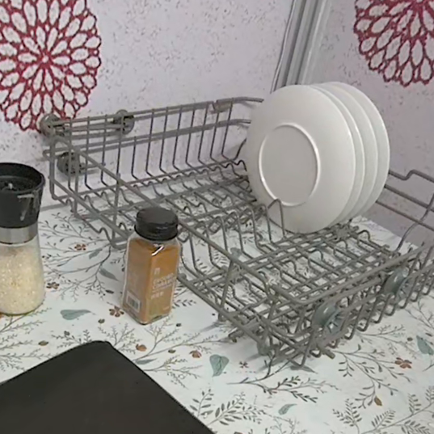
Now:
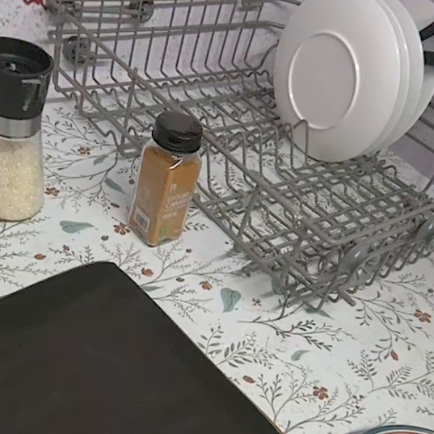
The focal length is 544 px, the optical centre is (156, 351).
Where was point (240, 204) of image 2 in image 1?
[224, 278]
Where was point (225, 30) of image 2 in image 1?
[200, 131]
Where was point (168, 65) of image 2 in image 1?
[152, 166]
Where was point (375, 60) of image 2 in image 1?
[332, 142]
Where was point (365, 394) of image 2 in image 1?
out of view
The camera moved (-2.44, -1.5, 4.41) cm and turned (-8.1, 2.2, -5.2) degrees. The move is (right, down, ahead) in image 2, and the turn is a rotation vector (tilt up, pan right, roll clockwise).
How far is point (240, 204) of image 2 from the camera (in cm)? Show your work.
Match in image 1: (224, 278)
Lens distortion: small, but non-square pixels can throw off triangulation
Depth ≈ 60.3 cm
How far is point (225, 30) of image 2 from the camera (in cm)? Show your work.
Match in image 1: (200, 131)
Lens distortion: small, but non-square pixels can throw off triangulation
Depth ≈ 80.5 cm
